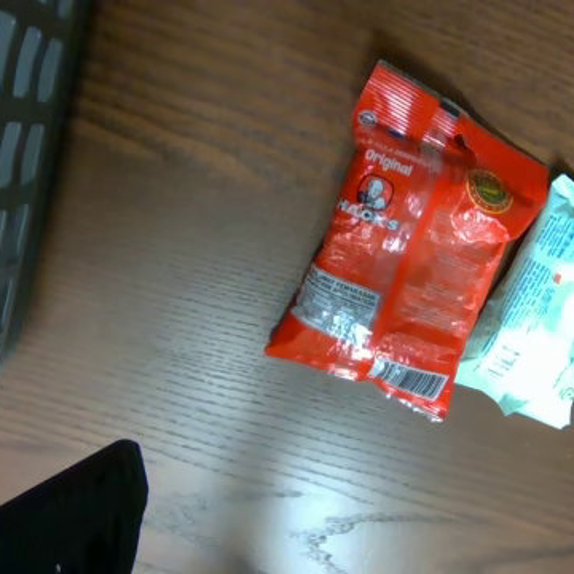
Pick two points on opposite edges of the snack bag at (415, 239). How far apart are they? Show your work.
Real size ≈ 15.2 cm
Endpoints: (361, 380), (466, 112)
Size in pixels = √((466 − 361)² + (380 − 112)²) = 288 px
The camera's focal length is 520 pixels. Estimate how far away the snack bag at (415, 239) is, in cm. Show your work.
Distance = focal length × real size ÷ size in pixels = 520 × 15.2 ÷ 288 = 27.4 cm
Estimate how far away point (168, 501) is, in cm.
32.1
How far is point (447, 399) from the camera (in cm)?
29.4
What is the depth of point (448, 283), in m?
0.271
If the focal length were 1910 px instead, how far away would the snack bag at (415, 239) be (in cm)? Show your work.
Distance = focal length × real size ÷ size in pixels = 1910 × 15.2 ÷ 288 = 100.8 cm
